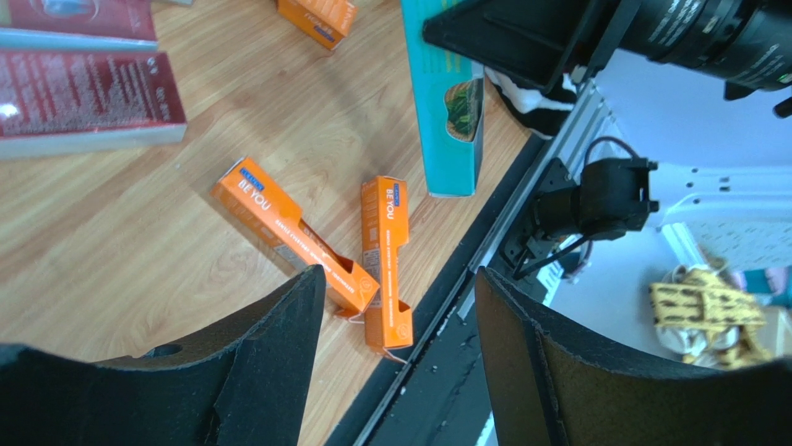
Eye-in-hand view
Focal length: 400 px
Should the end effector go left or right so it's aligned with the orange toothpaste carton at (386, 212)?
left
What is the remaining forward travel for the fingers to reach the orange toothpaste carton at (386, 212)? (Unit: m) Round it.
~0.17 m
